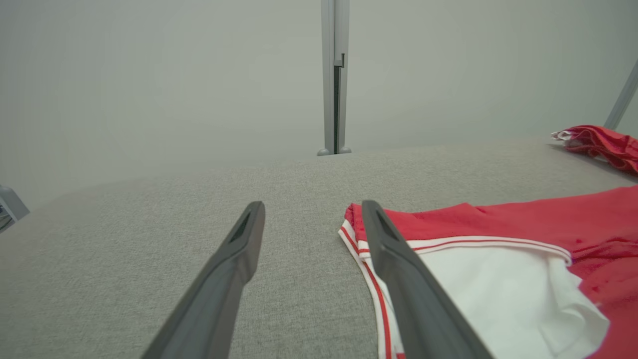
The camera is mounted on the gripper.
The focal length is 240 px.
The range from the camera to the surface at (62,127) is 23 in.
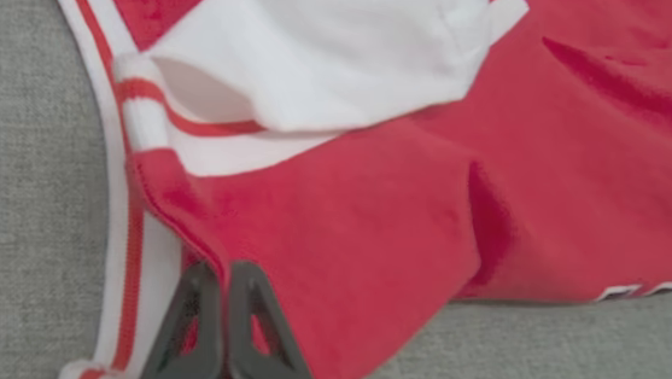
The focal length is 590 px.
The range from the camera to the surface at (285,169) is 6 in.
